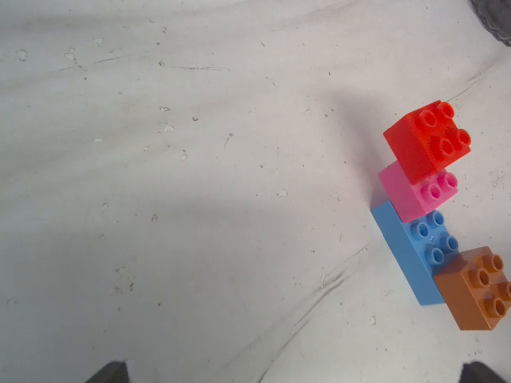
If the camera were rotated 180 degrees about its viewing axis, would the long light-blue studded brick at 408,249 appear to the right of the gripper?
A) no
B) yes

A)

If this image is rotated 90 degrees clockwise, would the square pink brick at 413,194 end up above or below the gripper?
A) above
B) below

B)

